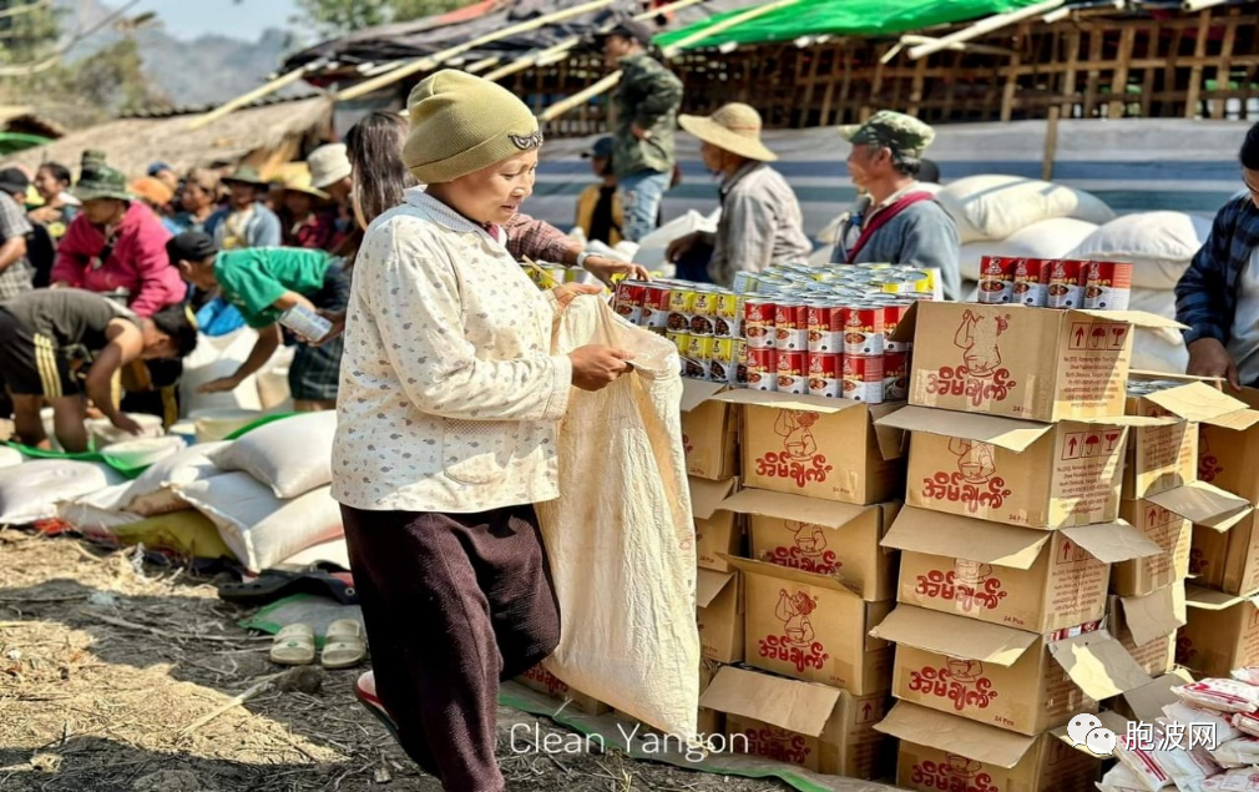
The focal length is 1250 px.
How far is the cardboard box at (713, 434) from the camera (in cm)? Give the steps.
Edges: (710, 381), (709, 480)
Physical span ≈ 24.9 cm
Span in the image = √((710 - 709)² + (480 - 381)²) = 99 px
Distance from the camera = focal length × physical span / span in the image = 1250 × 24.9 / 99 = 314.4 cm
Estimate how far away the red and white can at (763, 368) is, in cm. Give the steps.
Edges: (761, 347), (761, 390)
Physical span ≈ 10.6 cm
Span in the image = 390 - 347 = 43 px
Distance from the camera = focal length × physical span / span in the image = 1250 × 10.6 / 43 = 308.1 cm
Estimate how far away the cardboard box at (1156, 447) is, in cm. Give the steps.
Edges: (1127, 440), (1258, 440)
Physical span ≈ 30.5 cm
Span in the image = 1258 - 1127 = 131 px
Distance from the camera = focal length × physical span / span in the image = 1250 × 30.5 / 131 = 291.0 cm
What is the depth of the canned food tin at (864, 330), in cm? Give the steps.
Edges: (864, 306), (864, 355)
Physical span ≈ 11.5 cm
Span in the image = 355 - 306 = 49 px
Distance from the camera = focal length × physical span / span in the image = 1250 × 11.5 / 49 = 293.4 cm
